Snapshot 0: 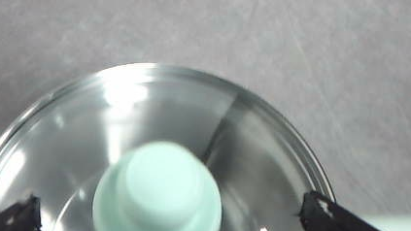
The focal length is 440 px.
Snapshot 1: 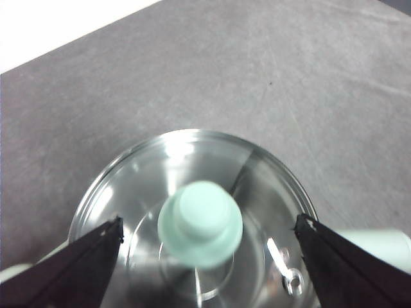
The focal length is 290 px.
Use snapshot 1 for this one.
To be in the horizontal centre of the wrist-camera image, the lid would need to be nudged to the right.
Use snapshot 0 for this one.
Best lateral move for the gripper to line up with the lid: left.
